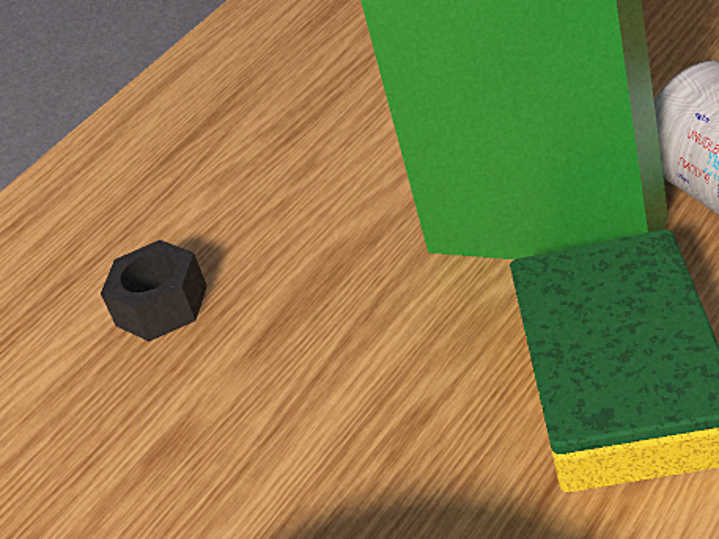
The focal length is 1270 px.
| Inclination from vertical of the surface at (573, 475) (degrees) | 0 |
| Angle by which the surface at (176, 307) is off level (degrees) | 90 |
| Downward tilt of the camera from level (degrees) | 40 |
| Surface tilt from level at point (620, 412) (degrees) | 0 |
